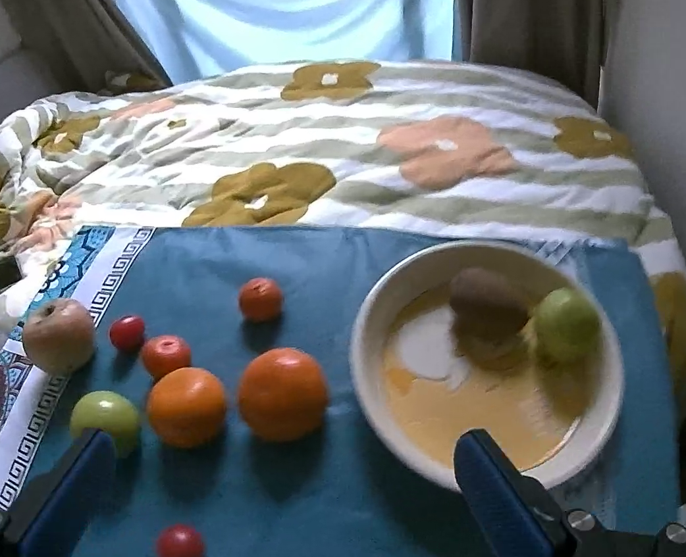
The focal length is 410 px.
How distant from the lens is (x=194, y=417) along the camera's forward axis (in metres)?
0.236

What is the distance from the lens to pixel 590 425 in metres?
0.223

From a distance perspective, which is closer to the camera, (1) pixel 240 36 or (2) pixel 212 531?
(2) pixel 212 531

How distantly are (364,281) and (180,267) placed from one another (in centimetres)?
18.6

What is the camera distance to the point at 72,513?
0.212 feet

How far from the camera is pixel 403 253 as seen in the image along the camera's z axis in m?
0.366

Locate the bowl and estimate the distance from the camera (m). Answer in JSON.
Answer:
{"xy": [369, 388], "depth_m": 0.248}

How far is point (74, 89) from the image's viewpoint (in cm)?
137.6

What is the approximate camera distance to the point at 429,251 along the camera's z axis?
316 mm

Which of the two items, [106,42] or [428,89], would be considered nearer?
[428,89]

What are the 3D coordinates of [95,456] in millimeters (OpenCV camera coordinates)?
(-63, 45, 82)

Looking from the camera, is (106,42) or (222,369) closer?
(222,369)

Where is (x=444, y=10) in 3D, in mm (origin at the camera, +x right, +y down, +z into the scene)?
(410, -994, 1222)

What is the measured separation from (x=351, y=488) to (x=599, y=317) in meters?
0.209

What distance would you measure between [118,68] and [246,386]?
176.4cm

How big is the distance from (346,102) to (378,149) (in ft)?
0.865

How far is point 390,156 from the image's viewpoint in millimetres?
791

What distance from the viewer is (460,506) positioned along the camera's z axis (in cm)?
22.0
